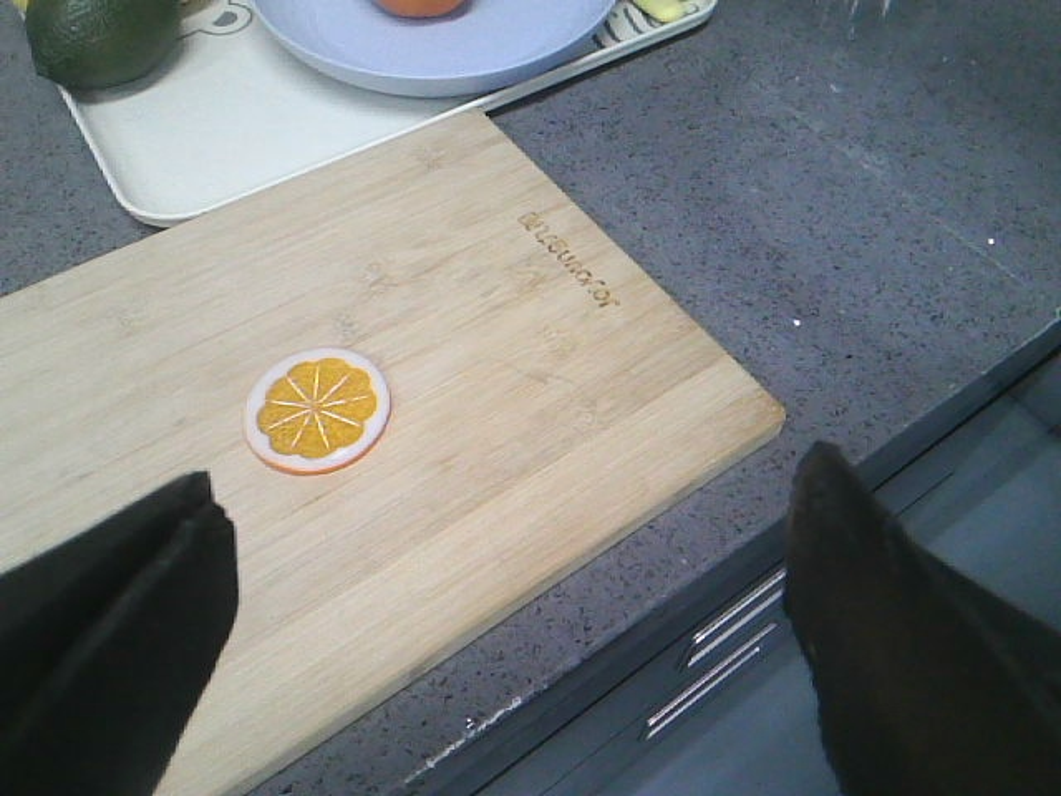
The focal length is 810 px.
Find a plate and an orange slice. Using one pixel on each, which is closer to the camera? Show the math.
Plate: at (488, 45), depth: about 49.5 cm
Orange slice: at (319, 407), depth: about 32.5 cm
Comparison: 32.5 < 49.5
Closer to the camera: orange slice
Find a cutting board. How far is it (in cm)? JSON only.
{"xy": [566, 402], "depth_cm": 33.3}
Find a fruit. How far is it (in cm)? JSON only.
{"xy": [87, 42], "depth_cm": 42.8}
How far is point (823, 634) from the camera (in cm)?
9.6
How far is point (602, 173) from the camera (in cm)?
43.1
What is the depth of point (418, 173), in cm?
41.2
